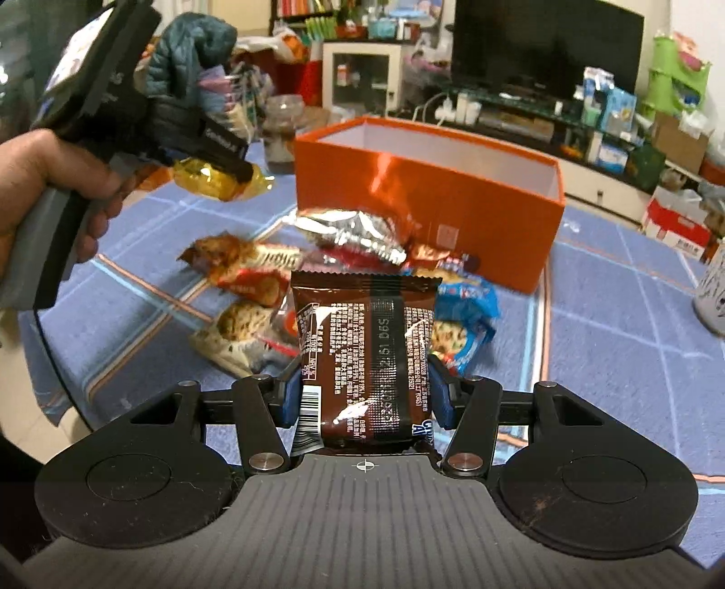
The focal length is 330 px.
what is distance of the spot at x=611, y=339 to the camera
10.7 in
Please tell me the depth of the spot at x=99, y=306 as seen from the camera.
10.7 in
Can you tell if the spot at x=471, y=183 is closer to the camera than the spot at x=150, y=201? Reply YES or NO.
YES
Estimate the distance from the camera to the spot at x=459, y=110.
56.9 in
